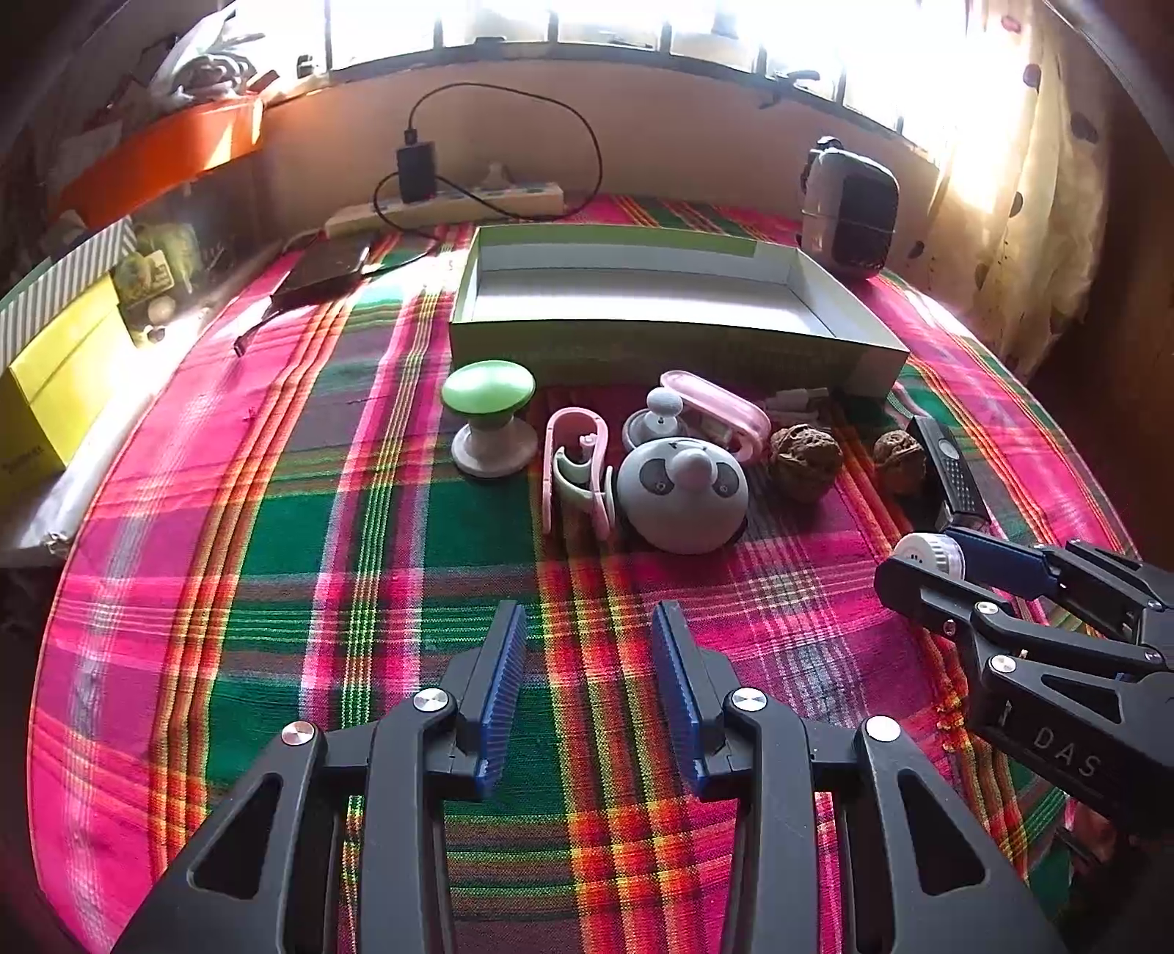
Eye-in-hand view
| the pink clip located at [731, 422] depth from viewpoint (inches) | 6 |
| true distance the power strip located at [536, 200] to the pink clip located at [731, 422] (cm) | 37 |
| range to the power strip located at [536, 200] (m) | 0.39 |
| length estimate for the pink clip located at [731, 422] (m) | 0.05 |
